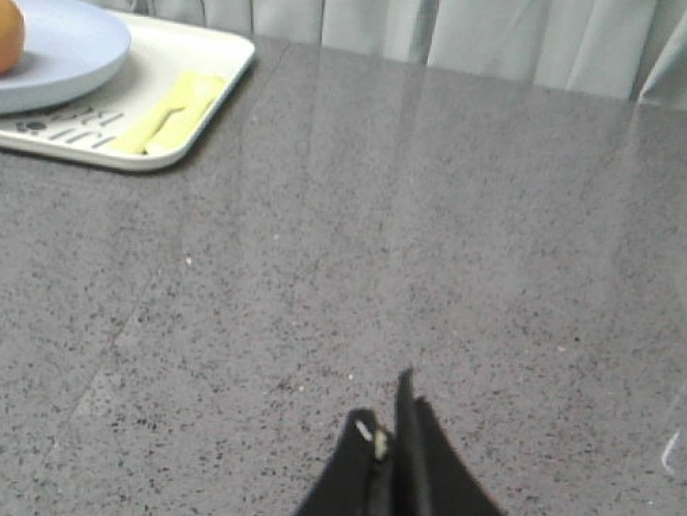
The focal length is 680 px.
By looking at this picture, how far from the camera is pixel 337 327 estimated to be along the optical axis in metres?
0.361

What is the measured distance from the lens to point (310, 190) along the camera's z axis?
1.558ft

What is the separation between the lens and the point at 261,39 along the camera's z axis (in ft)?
2.336

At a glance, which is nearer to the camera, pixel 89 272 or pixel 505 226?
pixel 89 272

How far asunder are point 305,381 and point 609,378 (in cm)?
16.0

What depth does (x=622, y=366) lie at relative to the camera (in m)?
0.363

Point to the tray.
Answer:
(211, 70)

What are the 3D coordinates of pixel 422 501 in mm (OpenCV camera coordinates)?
(10, 29, 82)

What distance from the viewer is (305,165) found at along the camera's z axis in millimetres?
504

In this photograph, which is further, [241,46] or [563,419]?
[241,46]

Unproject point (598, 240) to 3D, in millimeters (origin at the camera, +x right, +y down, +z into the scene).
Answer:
(178, -12, 471)

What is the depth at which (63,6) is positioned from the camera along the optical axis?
2.099 feet

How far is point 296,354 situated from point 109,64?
0.299m

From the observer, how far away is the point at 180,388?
0.314m

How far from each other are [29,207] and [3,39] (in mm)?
169

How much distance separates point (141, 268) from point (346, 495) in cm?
31.6

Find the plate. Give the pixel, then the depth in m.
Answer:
(71, 49), 0.611 m

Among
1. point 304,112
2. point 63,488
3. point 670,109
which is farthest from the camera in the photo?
point 670,109

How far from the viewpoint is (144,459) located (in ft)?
0.921
